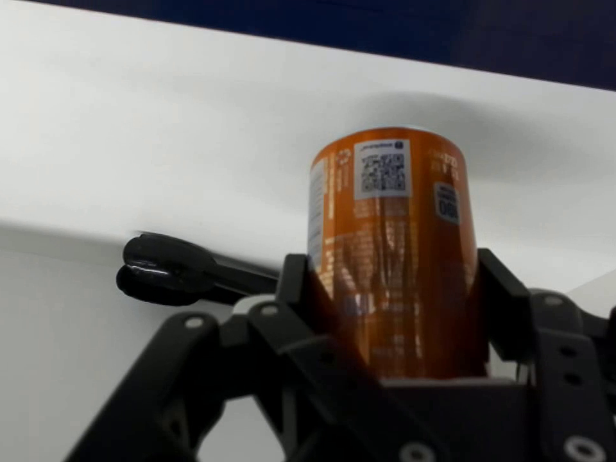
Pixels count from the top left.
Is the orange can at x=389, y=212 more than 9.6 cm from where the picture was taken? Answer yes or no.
yes
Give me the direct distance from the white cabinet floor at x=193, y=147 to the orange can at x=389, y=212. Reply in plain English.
The direct distance between the white cabinet floor at x=193, y=147 and the orange can at x=389, y=212 works out to 13.7 cm.
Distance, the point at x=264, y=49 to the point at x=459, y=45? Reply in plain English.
The distance of the point at x=264, y=49 from the point at x=459, y=45 is about 7.2 cm.
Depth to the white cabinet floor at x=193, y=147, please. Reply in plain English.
Seen from the camera, the white cabinet floor at x=193, y=147 lies at a depth of 24.2 cm.
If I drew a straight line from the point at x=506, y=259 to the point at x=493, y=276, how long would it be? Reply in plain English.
The straight-line distance between the point at x=506, y=259 and the point at x=493, y=276 is 18.3 cm.
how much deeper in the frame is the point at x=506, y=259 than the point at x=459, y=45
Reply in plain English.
From the viewpoint, the point at x=506, y=259 is farther than the point at x=459, y=45 by approximately 13.8 cm.
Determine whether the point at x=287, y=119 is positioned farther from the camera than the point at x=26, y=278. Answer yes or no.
no
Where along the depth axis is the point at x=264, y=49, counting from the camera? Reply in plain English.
The picture puts the point at x=264, y=49 at a depth of 17.3 cm.
